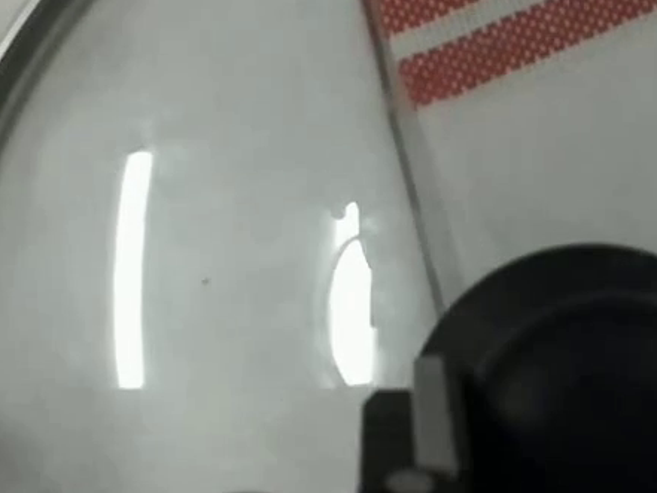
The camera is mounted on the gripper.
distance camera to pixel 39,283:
0.215 metres
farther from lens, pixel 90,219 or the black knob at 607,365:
pixel 90,219
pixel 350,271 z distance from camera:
0.208 metres
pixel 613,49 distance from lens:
0.203 metres
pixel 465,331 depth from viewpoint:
0.165 metres
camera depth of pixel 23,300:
0.216 metres
